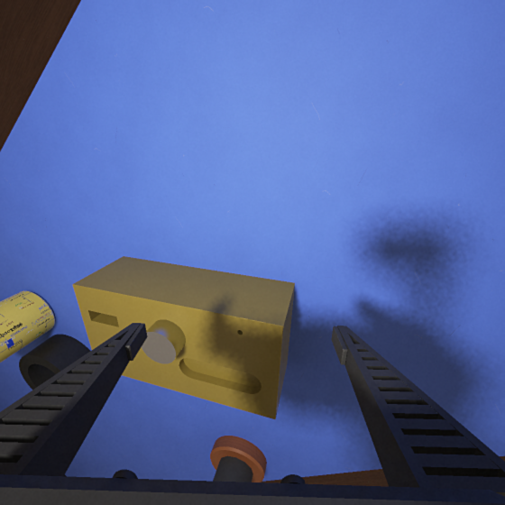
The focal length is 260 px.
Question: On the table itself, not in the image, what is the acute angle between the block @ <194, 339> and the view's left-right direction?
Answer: 1 deg

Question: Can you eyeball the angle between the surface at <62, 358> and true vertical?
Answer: 0 deg

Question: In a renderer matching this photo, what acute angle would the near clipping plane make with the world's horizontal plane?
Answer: 28 deg

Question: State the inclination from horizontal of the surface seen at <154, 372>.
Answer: 0 deg

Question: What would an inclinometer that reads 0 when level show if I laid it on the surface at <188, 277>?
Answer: 90 deg

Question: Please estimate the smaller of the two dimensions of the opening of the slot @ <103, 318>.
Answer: 1.3 centimeters

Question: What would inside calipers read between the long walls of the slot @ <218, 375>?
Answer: 2.7 centimeters

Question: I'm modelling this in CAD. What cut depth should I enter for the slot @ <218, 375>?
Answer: 0.9 centimeters

